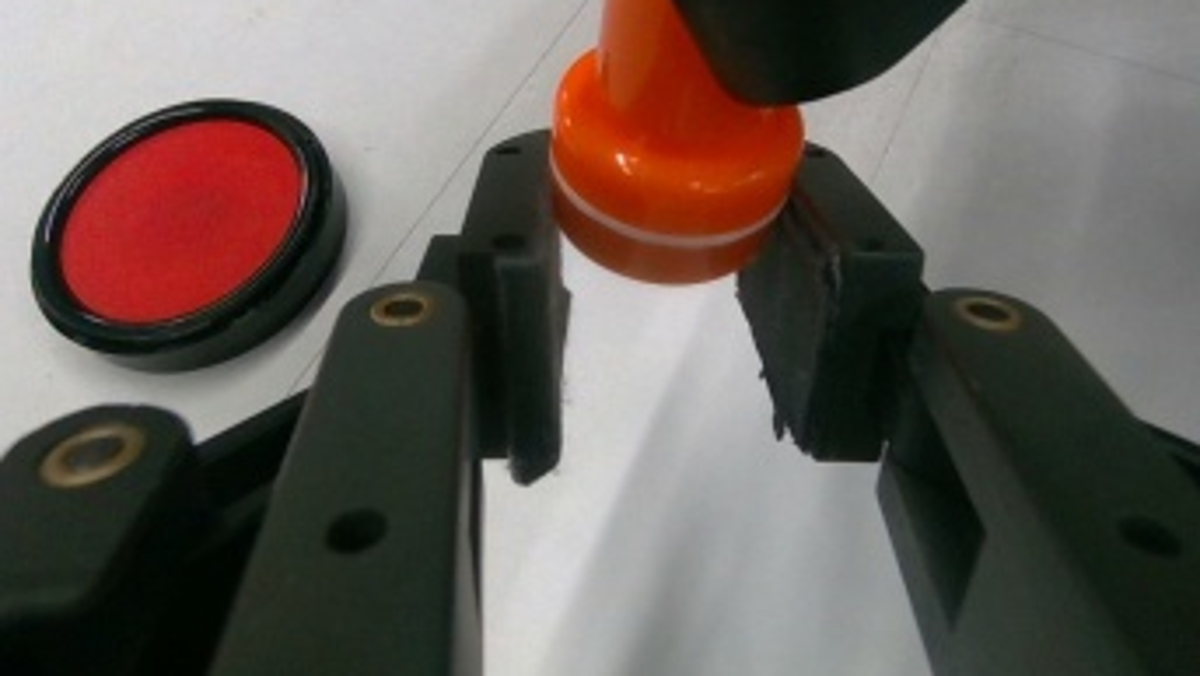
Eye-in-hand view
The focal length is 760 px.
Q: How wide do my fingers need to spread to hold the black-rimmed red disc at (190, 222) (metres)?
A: approximately 0.067 metres
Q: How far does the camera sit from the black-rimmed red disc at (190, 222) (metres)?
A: approximately 0.173 metres
